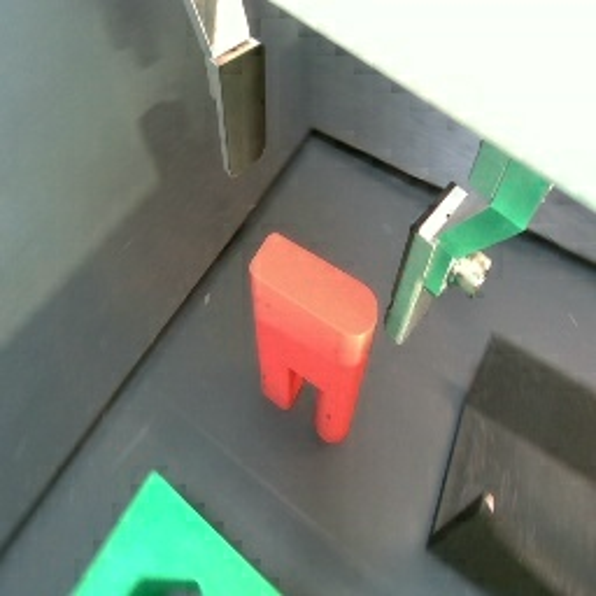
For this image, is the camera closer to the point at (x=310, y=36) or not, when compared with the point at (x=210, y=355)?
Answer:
no
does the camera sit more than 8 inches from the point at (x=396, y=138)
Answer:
yes
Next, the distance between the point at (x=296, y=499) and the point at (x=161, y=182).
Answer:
Somewhere around 7.7 inches.
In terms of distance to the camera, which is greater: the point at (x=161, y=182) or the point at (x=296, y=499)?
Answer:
The point at (x=161, y=182), by depth.
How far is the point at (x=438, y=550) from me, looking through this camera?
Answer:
Close to 7.9 inches.
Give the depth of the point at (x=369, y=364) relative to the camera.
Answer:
10.5 inches, roughly.
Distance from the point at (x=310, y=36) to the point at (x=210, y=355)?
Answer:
Approximately 10.6 inches.
